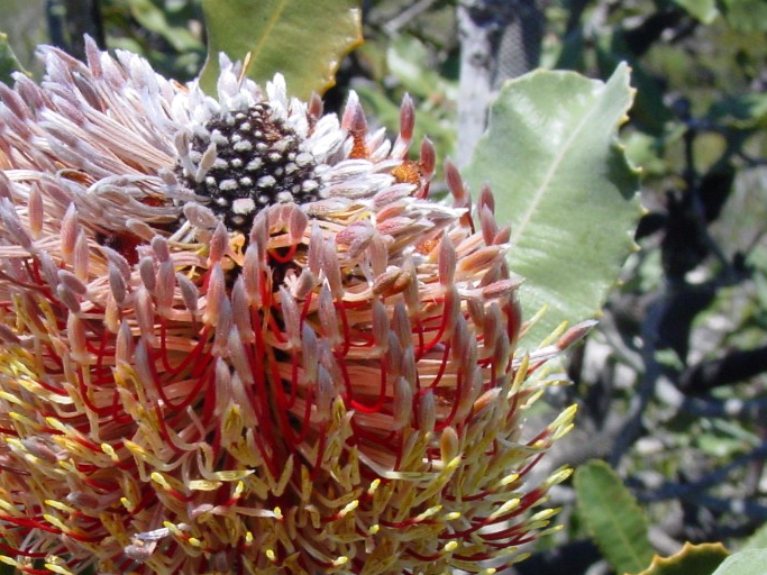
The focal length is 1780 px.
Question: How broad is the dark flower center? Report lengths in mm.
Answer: roughly 17 mm

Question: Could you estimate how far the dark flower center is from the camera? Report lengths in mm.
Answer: roughly 239 mm

